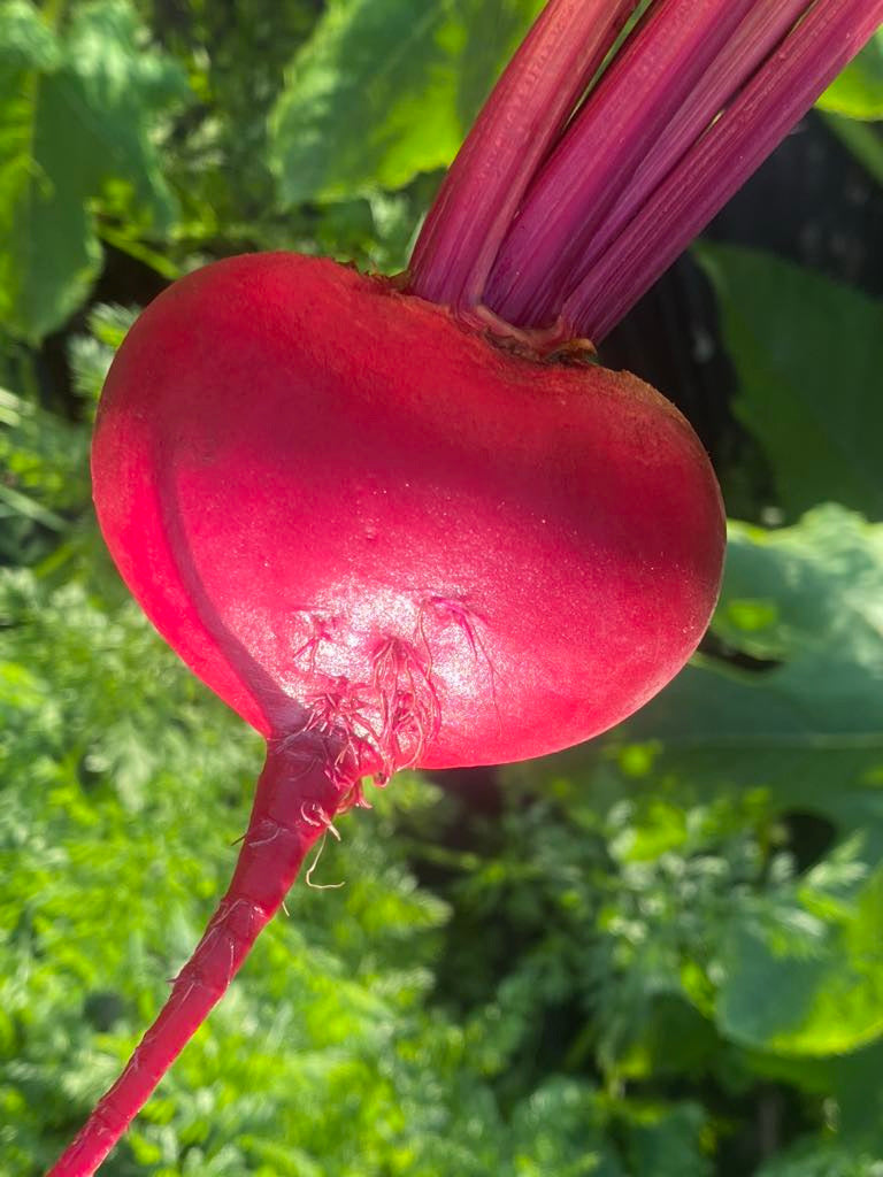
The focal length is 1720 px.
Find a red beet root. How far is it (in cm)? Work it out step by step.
Pixel: (399, 518)
Edges: (102, 405), (700, 631)
Apparent size = sqrt((700 - 102)**2 + (631 - 405)**2) = 639 px
True size ~ 8.0 cm
Distance = focal length * true size / apparent size = 1720 * 8.0 / 639 = 21.5 cm
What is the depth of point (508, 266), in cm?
22.4
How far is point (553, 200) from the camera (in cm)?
22.3
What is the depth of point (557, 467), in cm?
20.9
